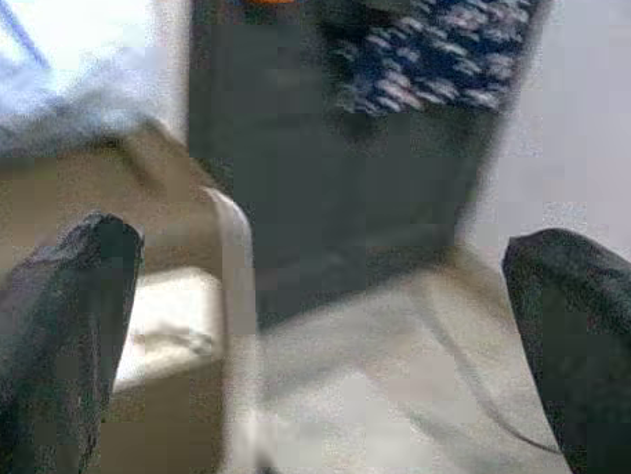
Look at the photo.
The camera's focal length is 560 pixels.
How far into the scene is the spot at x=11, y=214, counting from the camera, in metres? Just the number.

0.303

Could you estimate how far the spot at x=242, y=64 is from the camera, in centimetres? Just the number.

82.6

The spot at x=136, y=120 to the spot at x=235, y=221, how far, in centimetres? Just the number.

12.5

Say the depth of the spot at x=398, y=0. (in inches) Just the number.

31.9

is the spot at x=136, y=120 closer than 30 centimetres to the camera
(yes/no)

no

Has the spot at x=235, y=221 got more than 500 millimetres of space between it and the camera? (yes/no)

no

